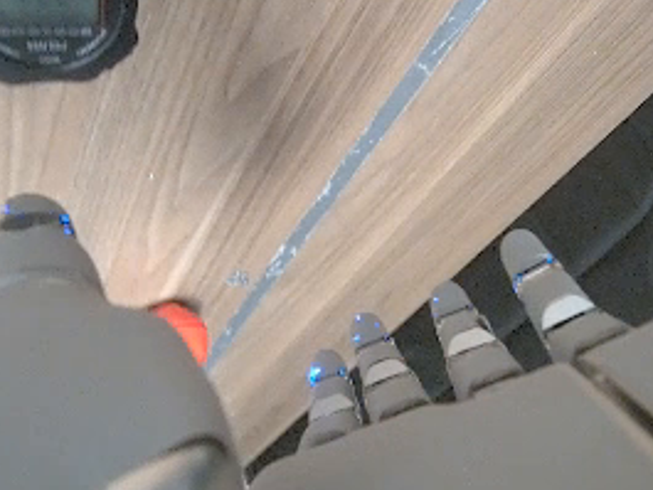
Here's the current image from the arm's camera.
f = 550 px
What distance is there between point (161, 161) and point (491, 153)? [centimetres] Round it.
25

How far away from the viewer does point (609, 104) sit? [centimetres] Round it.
43

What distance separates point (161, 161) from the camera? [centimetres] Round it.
27

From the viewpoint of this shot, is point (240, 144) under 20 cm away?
No

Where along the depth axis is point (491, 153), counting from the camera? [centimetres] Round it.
41

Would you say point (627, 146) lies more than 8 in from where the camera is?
Yes

